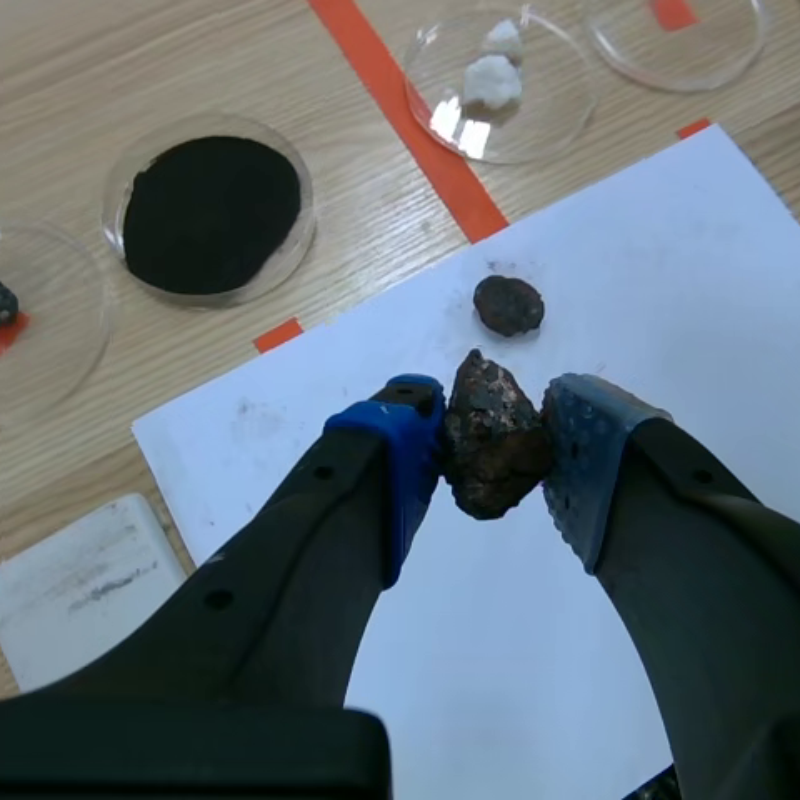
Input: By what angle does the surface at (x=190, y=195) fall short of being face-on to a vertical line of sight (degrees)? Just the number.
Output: 2
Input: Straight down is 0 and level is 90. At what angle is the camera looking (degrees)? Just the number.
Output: 18
